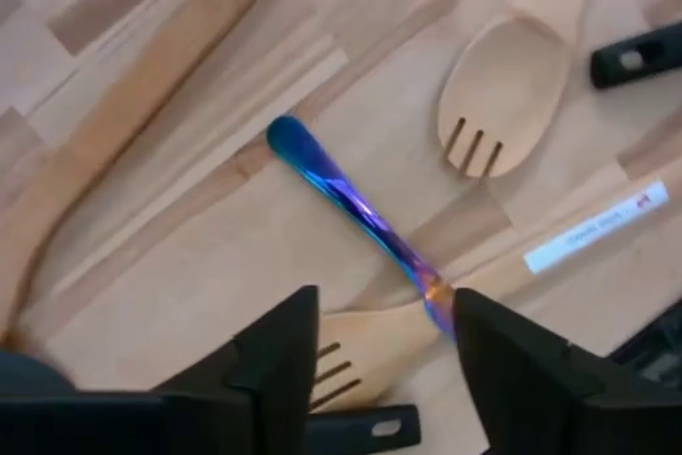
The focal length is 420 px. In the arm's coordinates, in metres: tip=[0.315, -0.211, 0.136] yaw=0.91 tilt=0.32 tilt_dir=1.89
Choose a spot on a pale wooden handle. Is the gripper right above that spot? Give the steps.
Pale wooden handle: pixel (505, 275)
Spot straight below the gripper: (323, 250)
Offset right in the picture: about 0.108 m
Offset up in the picture: about -0.016 m
Picture right, in the arm's axes = (cos(yaw), sin(yaw)) = (cos(0.91), sin(0.91)) = (0.614, 0.790)
Picture up, in the arm's axes = (-sin(yaw), cos(yaw)) = (-0.790, 0.614)
Move = offset right * picture right + offset up * picture up = 0.108 * (0.614, 0.790) + (-0.016) * (-0.790, 0.614) = (0.079, 0.075) m
Goal = tip + move = (0.315, -0.211) + (0.079, 0.075) = (0.394, -0.136) m
Length of the move = sqrt(0.079^2 + 0.075^2) = 0.109 m
Lined up (within 0.02 m)? 0.109 >= 0.02, so no
